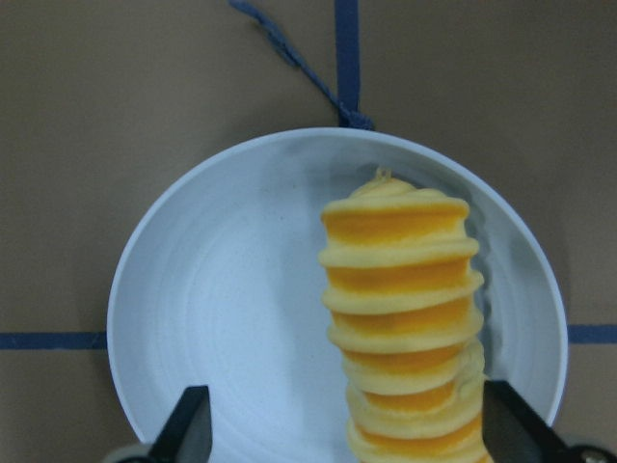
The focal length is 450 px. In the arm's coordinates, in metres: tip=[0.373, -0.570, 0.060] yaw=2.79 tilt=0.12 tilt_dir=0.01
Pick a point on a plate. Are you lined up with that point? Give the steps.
Plate: at (219, 280)
Spot straight below the gripper: (345, 364)
Gap right in the image ~ -0.063 m
Gap up in the image ~ 0.026 m
Image right, in the arm's axes = (cos(yaw), sin(yaw)) = (cos(2.79), sin(2.79)) = (-0.939, 0.344)
Image up, in the arm's axes = (-sin(yaw), cos(yaw)) = (-0.344, -0.939)
Move = gap right * image right + gap up * image up = -0.063 * (-0.939, 0.344) + 0.026 * (-0.344, -0.939) = (0.050, -0.046) m
Target = tip + move = (0.373, -0.570) + (0.050, -0.046) = (0.423, -0.616) m
Distance to move = sqrt(0.050**2 + (-0.046)**2) = 0.068 m
Lined up (within 0.02 m)? 0.068 >= 0.02, so no
